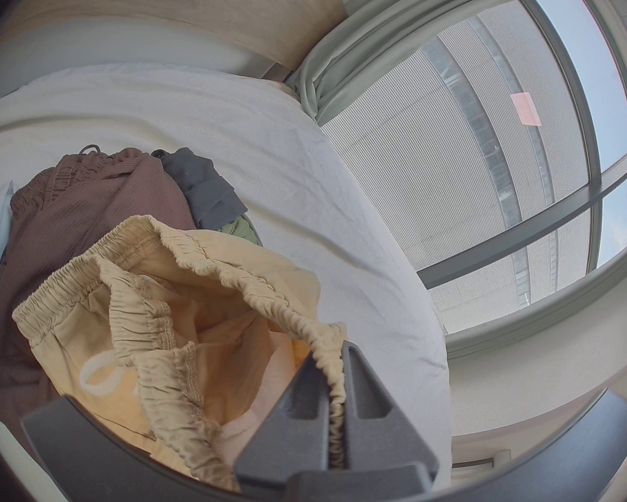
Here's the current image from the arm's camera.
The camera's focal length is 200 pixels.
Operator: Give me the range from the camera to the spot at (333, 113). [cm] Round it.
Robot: About 90 centimeters
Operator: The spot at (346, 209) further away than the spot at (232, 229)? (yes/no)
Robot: Yes
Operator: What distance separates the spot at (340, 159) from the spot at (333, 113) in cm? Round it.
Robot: About 28 centimeters
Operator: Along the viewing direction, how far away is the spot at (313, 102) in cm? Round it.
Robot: About 83 centimeters
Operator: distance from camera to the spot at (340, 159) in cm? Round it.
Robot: About 93 centimeters
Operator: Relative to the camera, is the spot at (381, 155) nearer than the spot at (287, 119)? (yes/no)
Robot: No
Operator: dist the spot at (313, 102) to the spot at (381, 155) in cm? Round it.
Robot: About 49 centimeters
